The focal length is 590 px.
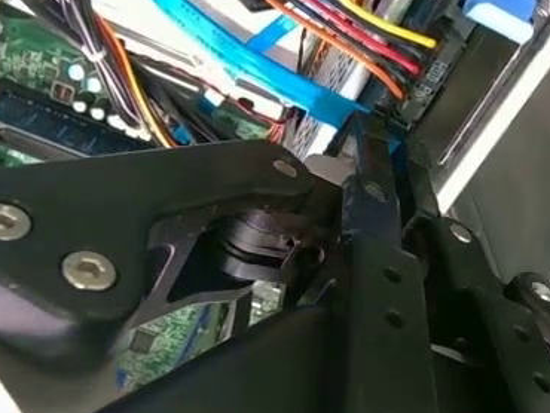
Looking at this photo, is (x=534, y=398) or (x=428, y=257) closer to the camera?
(x=534, y=398)

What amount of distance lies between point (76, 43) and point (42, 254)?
19.5cm

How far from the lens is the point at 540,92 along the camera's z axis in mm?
259

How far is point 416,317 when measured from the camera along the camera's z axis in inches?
3.25

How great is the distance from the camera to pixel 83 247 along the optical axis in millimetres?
75

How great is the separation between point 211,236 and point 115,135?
0.224 m

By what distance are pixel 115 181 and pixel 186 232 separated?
14mm

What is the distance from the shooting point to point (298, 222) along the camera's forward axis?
110 mm

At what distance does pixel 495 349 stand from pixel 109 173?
6.3 centimetres

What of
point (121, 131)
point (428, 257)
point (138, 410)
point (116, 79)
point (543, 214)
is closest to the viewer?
point (138, 410)

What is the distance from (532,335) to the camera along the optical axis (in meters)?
0.091

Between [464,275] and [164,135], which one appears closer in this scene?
[464,275]

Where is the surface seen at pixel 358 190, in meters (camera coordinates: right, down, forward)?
(0.016, -0.003, 0.113)

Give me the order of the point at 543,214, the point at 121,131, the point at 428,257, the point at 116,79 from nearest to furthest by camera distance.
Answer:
the point at 428,257
the point at 543,214
the point at 116,79
the point at 121,131

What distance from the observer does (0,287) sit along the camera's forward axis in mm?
66

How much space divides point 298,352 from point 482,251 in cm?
5.7

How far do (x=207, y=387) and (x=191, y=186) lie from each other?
0.117 ft

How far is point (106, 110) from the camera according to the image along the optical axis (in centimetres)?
31.0

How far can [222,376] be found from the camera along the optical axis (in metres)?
0.071

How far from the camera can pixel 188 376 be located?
6.9cm

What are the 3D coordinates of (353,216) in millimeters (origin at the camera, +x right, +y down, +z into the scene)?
(14, 2, 105)

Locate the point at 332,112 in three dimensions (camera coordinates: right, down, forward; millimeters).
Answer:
(16, -25, 158)

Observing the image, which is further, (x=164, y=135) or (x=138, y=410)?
(x=164, y=135)
